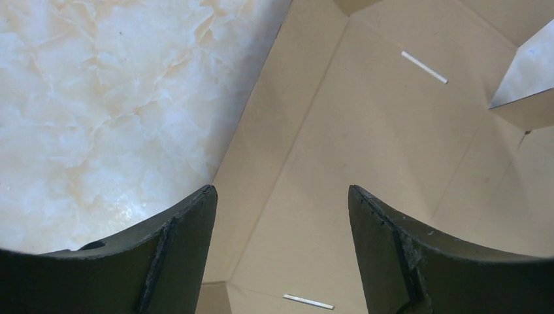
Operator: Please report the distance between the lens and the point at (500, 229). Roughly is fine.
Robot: About 33 centimeters
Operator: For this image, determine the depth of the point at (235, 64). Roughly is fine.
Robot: About 22 centimeters
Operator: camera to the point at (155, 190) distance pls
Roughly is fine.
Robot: About 23 centimeters
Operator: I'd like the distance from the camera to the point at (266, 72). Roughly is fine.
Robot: About 23 centimeters
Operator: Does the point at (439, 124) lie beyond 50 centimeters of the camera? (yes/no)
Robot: No
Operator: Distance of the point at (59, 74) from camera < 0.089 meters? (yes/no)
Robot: No
